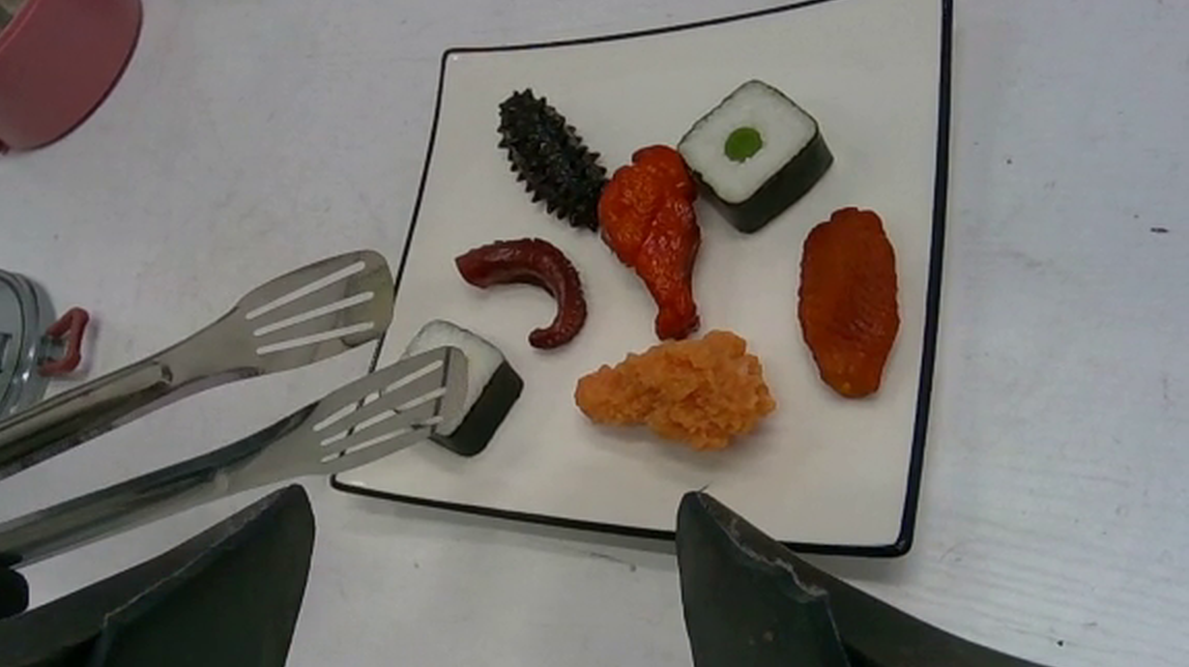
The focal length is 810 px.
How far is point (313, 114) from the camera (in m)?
0.446
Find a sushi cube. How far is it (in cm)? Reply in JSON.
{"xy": [496, 396], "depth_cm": 31.7}
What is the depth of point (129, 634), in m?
0.083
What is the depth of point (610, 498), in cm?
29.6
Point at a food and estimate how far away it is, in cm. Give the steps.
Pixel: (755, 152)
Endpoints: (708, 193), (805, 112)
Span in pixels = √((805 − 708)² + (193 − 112)²) = 126 px
Actual span ≈ 4.3 cm
Depth = focal length × actual span ÷ span in pixels = 810 × 4.3 ÷ 126 = 27.6 cm
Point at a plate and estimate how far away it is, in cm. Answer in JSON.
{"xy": [827, 473], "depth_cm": 26.1}
